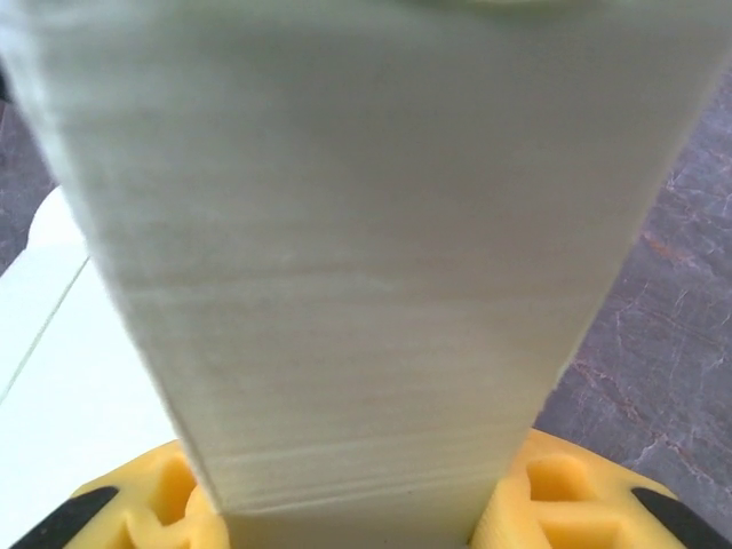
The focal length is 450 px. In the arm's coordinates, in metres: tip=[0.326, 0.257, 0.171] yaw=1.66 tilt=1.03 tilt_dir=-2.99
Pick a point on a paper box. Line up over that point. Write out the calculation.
Paper box: at (366, 263)
Going straight down, the gripper lands at: (372, 438)
Gap right in the picture ~ 0.006 m
Gap up in the picture ~ 0.004 m
Picture right, in the arm's axes = (cos(yaw), sin(yaw)) = (cos(1.66), sin(1.66)) = (-0.089, 0.996)
Picture up, in the arm's axes = (-sin(yaw), cos(yaw)) = (-0.996, -0.089)
Move = gap right * picture right + gap up * picture up = 0.006 * (-0.089, 0.996) + 0.004 * (-0.996, -0.089) = (-0.005, 0.006) m
Target = tip + move = (0.326, 0.257) + (-0.005, 0.006) = (0.321, 0.263) m
Length of the move = sqrt((-0.005)**2 + 0.006**2) = 0.008 m
Lined up already (within 0.02 m)? 0.008 < 0.02, so yes
